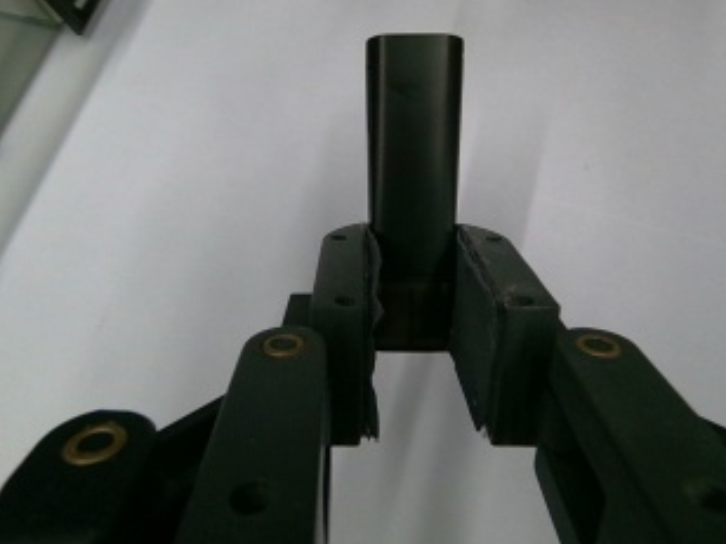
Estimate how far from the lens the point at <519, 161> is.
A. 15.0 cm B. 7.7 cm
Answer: A.
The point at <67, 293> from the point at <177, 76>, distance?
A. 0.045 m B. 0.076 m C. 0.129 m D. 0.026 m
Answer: B.
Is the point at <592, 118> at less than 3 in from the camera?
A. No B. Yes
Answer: A.
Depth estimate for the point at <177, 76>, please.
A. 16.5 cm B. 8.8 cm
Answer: A.
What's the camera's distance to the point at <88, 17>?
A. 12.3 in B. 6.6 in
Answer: B.
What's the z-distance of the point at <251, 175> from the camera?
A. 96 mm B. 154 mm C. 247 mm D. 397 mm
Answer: B.
